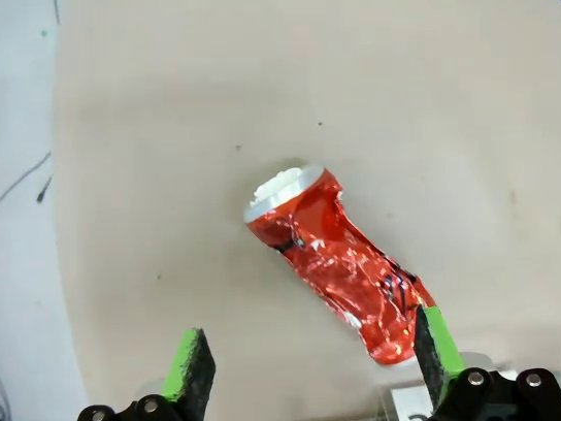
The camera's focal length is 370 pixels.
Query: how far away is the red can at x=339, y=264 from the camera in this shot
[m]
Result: 0.195
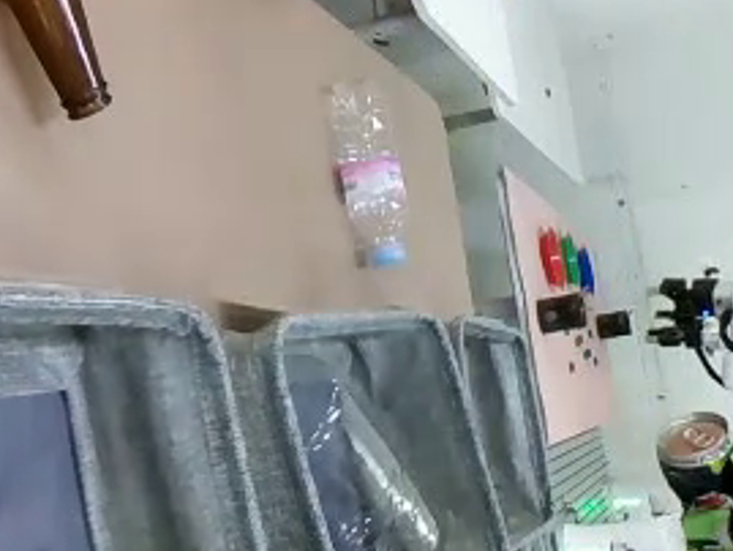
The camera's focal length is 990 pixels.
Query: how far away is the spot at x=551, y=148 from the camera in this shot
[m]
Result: 2.739
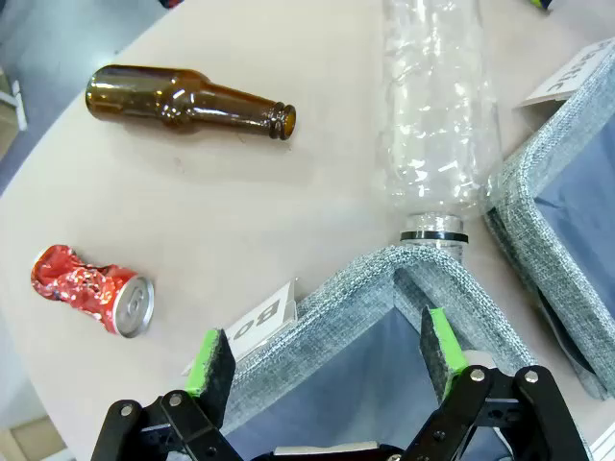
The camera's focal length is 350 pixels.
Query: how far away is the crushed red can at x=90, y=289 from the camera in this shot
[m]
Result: 0.233
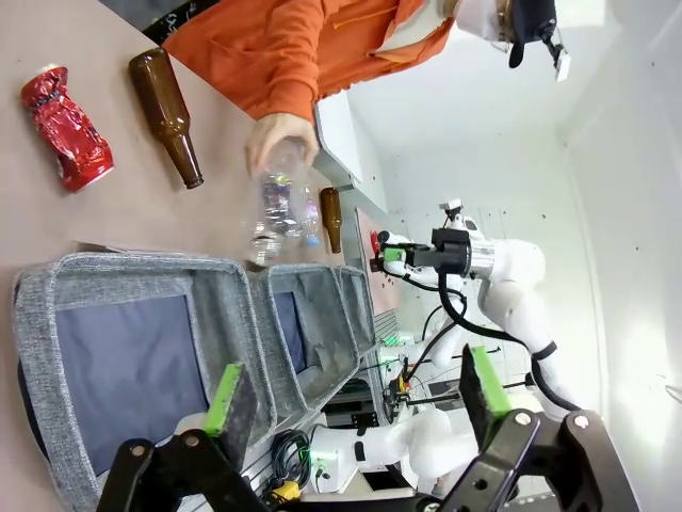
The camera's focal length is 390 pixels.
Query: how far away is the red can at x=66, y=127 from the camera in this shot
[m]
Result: 0.273
